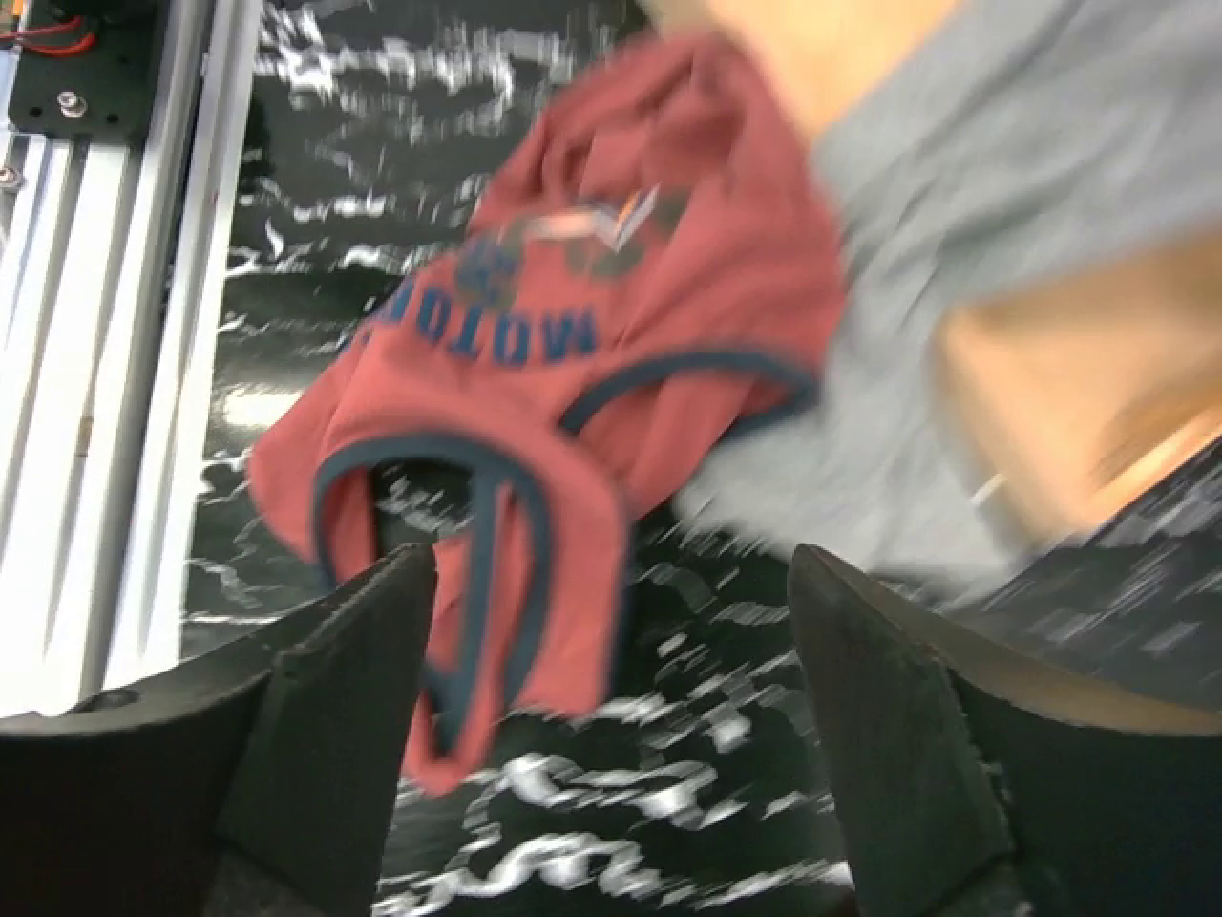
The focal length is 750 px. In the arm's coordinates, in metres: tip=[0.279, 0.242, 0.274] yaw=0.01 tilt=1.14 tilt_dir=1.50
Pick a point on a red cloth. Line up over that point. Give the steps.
Red cloth: at (638, 297)
Spot straight below the gripper: (535, 624)
Offset right in the picture ≈ 0.049 m
Offset up in the picture ≈ 0.167 m
Picture right, in the arm's axes = (cos(yaw), sin(yaw)) = (cos(0.01), sin(0.01)) = (1.000, 0.010)
Picture up, in the arm's axes = (-sin(yaw), cos(yaw)) = (-0.010, 1.000)
Move = offset right × picture right + offset up × picture up = 0.049 × (1.000, 0.010) + 0.167 × (-0.010, 1.000) = (0.047, 0.167) m
New position = tip + move = (0.279, 0.242) + (0.047, 0.167) = (0.326, 0.409) m
Length of the move = √(0.047² + 0.167²) = 0.173 m
Lined up before moving (within 0.02 m)? 0.173 ≥ 0.02, so no
